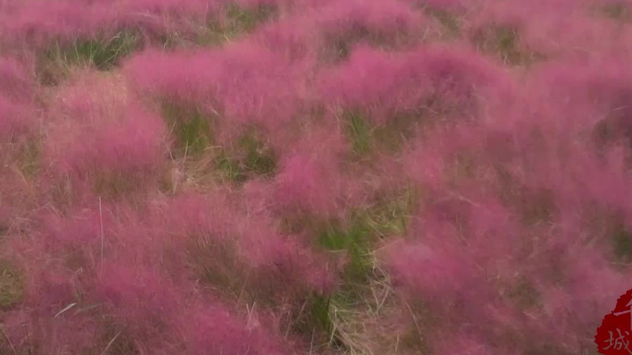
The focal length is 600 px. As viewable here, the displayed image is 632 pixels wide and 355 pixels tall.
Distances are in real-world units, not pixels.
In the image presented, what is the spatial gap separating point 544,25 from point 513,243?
291cm

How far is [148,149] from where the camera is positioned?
2.50 meters

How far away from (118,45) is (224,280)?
3.08 metres

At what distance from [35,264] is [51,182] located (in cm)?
59

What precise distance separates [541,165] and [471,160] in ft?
0.85

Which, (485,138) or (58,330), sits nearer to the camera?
(58,330)

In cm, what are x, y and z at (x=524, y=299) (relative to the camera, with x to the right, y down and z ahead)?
(55, 33, 168)

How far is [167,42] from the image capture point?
437cm

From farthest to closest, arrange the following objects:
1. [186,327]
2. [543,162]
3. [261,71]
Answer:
[261,71]
[543,162]
[186,327]

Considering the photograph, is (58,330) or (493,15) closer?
(58,330)

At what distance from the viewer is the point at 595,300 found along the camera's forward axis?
1.62m

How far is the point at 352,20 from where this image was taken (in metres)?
4.46

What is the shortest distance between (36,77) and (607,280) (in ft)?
10.9

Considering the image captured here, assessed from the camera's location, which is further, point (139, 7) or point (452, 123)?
point (139, 7)

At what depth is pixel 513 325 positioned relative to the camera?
1.57m

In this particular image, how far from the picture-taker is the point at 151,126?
2.72 m

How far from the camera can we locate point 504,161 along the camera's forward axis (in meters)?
2.41

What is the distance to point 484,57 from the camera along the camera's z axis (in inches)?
145

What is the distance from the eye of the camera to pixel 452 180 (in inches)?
89.7

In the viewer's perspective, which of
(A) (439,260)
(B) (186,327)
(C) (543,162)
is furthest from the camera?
(C) (543,162)

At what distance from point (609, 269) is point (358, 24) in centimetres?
308

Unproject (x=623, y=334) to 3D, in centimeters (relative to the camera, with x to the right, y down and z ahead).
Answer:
(74, 38, 155)

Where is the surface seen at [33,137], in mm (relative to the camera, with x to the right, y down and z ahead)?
(-1371, -195, 2806)
